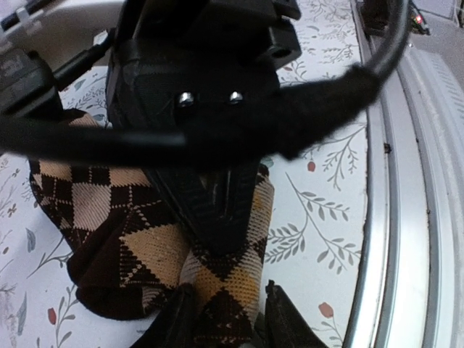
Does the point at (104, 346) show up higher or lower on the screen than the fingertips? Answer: lower
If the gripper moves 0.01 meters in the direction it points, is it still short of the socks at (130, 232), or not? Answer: yes
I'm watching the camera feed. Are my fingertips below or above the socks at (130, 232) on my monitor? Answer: below
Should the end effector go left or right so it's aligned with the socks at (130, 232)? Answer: left
